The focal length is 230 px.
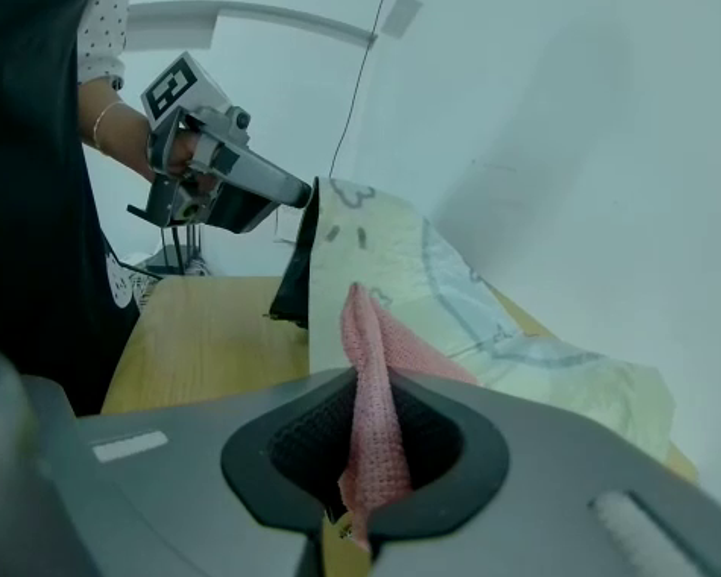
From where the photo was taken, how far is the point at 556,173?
0.981 feet

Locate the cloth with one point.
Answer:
(369, 374)

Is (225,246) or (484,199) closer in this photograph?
(484,199)

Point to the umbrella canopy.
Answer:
[406, 271]

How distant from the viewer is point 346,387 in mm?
98

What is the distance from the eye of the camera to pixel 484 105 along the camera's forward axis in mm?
402

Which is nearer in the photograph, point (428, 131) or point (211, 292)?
point (211, 292)

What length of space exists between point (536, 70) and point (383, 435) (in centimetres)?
63.3

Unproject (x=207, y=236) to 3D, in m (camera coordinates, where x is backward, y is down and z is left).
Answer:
(-0.974, -0.234, 0.742)

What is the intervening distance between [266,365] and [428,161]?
67.1 cm

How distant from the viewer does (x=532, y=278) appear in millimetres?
373

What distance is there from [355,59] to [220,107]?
0.98 m

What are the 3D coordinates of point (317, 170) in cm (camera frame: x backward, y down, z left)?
(-98.2, -55.0, 20.6)

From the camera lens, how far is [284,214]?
1.02 meters

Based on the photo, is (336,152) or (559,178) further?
(336,152)

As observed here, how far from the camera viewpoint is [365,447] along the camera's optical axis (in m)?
0.09

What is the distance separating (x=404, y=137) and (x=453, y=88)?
249 mm

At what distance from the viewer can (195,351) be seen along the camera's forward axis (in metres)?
0.21

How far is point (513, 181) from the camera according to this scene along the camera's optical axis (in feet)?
1.25
